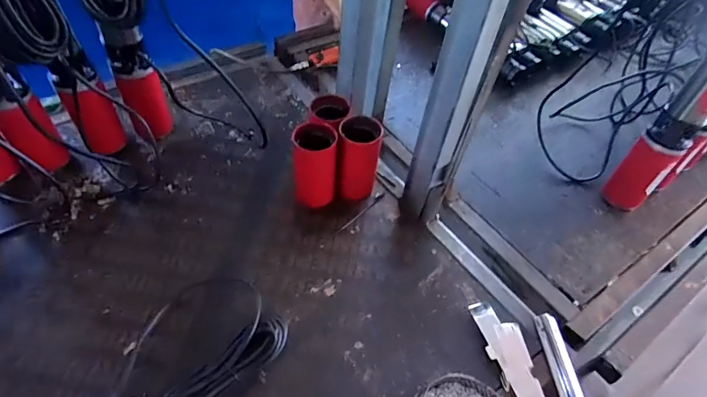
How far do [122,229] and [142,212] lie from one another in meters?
0.046

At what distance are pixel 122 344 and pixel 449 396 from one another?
1.588 ft

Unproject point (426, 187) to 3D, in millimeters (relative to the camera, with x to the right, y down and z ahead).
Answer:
(130, -20, 743)

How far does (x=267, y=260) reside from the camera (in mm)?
730

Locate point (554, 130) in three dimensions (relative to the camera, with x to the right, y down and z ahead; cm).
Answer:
(48.9, -16.7, 102.4)

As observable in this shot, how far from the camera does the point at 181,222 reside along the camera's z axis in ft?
2.571

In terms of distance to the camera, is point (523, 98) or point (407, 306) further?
point (523, 98)

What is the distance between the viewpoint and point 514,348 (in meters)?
0.649

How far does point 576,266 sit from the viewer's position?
0.785 meters

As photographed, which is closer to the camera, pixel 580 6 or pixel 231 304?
pixel 231 304

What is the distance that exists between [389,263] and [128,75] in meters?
0.602

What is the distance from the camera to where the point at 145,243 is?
0.751 m

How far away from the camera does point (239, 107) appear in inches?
39.75

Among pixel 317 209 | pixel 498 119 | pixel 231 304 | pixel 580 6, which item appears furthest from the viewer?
pixel 580 6

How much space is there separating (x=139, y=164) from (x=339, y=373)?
55.8cm

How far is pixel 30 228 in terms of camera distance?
2.453 ft

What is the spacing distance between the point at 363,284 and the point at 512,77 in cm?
77.4

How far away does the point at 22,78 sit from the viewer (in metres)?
0.724

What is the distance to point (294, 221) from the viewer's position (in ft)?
2.606

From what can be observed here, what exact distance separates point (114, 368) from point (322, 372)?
29.9cm

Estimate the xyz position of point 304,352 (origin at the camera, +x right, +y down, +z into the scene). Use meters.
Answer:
(-0.074, 0.231, 0.632)

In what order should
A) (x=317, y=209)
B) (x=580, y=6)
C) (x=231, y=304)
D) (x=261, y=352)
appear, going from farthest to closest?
(x=580, y=6) → (x=317, y=209) → (x=231, y=304) → (x=261, y=352)
